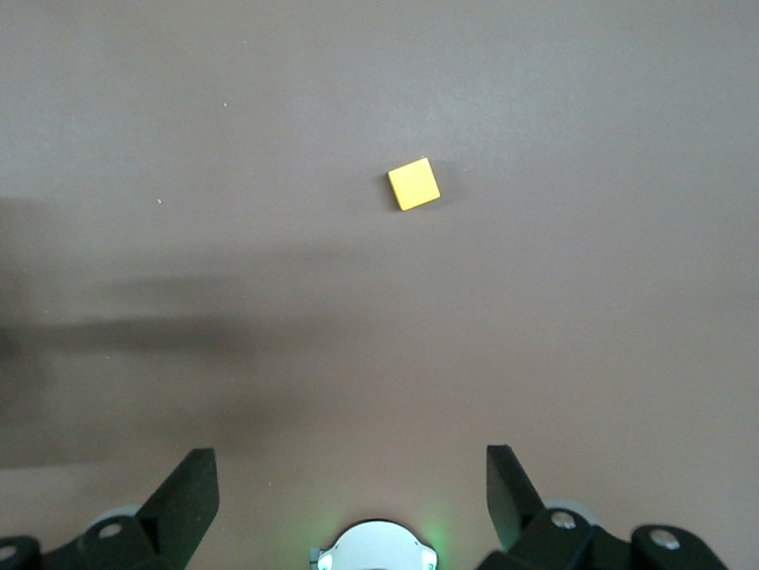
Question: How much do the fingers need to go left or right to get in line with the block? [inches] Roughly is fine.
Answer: Right: 2 in

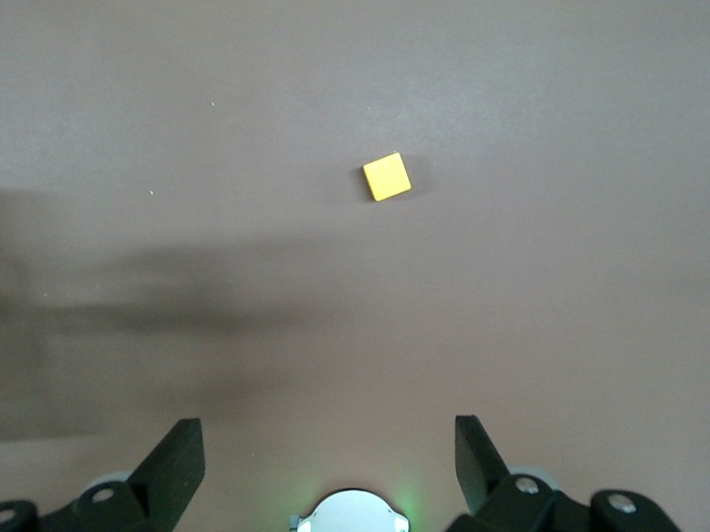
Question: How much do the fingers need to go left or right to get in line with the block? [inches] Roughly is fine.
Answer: Right: 2 in

